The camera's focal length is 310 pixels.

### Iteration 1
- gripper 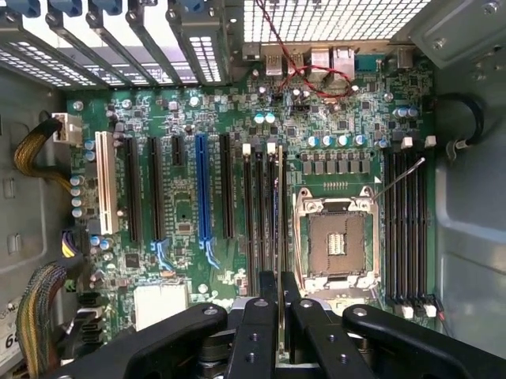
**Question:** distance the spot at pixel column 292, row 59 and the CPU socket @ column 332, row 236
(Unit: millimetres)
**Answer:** 155 millimetres


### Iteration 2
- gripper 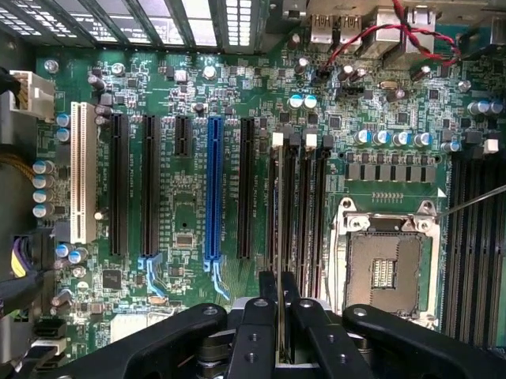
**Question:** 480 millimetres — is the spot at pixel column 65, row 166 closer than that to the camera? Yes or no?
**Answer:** yes

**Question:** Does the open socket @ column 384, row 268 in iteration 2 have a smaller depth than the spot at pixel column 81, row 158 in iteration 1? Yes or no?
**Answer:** yes


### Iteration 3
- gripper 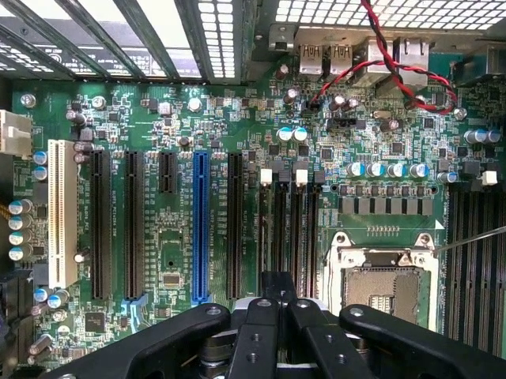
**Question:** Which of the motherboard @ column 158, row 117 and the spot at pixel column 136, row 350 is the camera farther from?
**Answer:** the motherboard @ column 158, row 117

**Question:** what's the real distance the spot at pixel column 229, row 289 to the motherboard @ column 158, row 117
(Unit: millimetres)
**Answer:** 115 millimetres

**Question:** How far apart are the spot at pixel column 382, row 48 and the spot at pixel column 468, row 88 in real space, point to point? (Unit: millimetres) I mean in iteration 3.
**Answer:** 153 millimetres

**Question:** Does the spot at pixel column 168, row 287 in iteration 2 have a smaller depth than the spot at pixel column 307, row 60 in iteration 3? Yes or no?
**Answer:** no

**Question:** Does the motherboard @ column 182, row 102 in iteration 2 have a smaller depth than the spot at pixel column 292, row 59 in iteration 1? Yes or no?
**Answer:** yes

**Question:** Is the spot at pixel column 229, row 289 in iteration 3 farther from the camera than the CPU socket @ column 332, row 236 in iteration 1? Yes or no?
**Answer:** no

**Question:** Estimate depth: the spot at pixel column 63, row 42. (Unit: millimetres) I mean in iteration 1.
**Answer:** 178 millimetres

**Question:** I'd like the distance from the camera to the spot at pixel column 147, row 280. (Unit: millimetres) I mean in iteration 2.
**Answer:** 192 millimetres

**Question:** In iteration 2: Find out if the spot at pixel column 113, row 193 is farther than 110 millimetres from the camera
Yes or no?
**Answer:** yes

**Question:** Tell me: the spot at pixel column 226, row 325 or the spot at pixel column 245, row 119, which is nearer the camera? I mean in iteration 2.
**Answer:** the spot at pixel column 226, row 325

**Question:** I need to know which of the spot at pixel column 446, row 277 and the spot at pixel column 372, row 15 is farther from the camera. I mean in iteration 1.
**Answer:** the spot at pixel column 446, row 277

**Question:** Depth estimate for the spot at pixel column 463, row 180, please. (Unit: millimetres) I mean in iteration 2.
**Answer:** 208 millimetres

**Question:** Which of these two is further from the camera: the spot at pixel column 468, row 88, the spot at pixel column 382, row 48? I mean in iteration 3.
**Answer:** the spot at pixel column 468, row 88

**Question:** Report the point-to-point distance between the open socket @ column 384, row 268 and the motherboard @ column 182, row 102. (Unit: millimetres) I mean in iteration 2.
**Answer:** 175 millimetres

